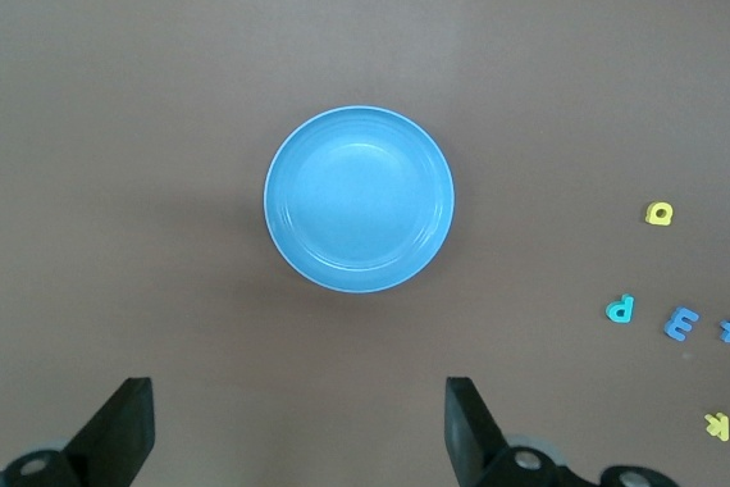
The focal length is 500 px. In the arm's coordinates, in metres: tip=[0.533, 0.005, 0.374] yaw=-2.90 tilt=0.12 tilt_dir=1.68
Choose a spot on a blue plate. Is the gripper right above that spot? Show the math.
Blue plate: pixel (357, 182)
Going straight down, the gripper lands at: (327, 187)
Offset right in the image: about 0.033 m
Offset up in the image: about 0.004 m
Image right, in the arm's axes = (cos(yaw), sin(yaw)) = (cos(-2.90), sin(-2.90)) = (-0.971, -0.239)
Image up, in the arm's axes = (-sin(yaw), cos(yaw)) = (0.239, -0.971)
Move = offset right * image right + offset up * image up = 0.033 * (-0.971, -0.239) + 0.004 * (0.239, -0.971) = (-0.031, -0.012) m
Goal = tip + move = (0.533, 0.005) + (-0.031, -0.012) = (0.502, -0.007) m
Distance to move = sqrt((-0.031)^2 + (-0.012)^2) = 0.033 m
Lined up (within 0.02 m)? 0.033 >= 0.02, so no
